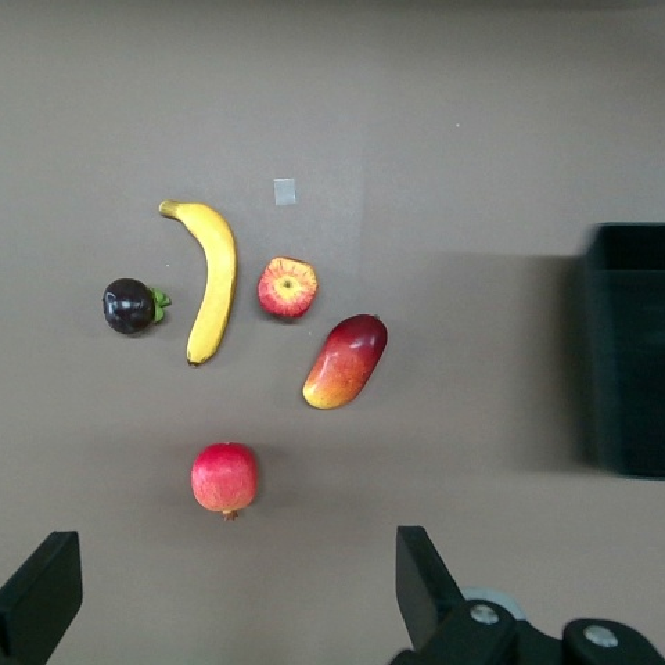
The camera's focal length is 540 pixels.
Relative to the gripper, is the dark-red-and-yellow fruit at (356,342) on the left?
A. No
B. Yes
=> A
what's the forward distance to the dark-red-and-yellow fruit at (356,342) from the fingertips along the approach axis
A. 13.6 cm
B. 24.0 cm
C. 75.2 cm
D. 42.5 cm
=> D
